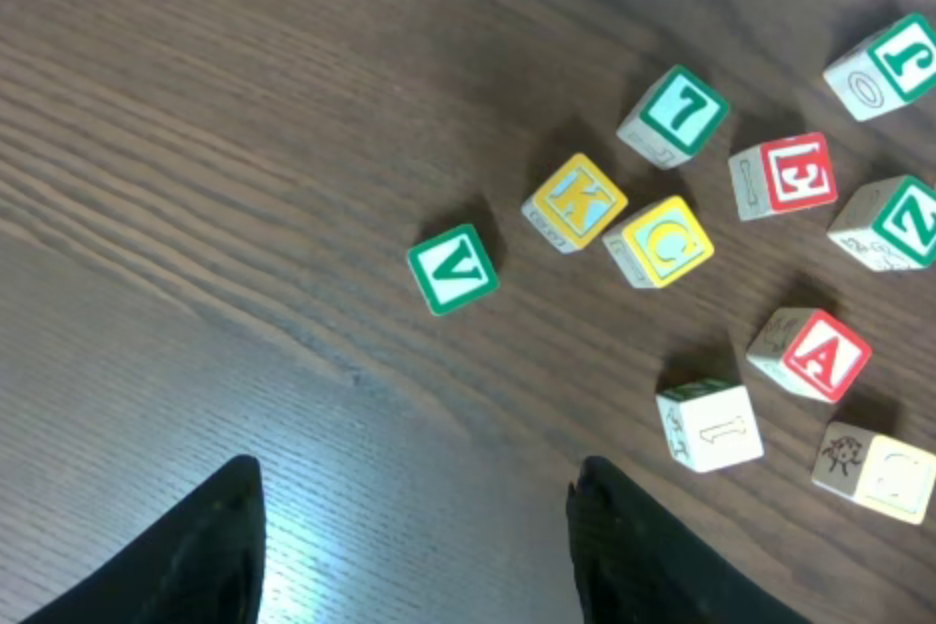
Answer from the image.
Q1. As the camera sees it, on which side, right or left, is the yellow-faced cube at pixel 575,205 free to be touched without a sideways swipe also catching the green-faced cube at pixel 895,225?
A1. Left.

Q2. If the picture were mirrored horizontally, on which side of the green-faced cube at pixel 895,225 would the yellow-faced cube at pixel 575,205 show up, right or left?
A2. Right.

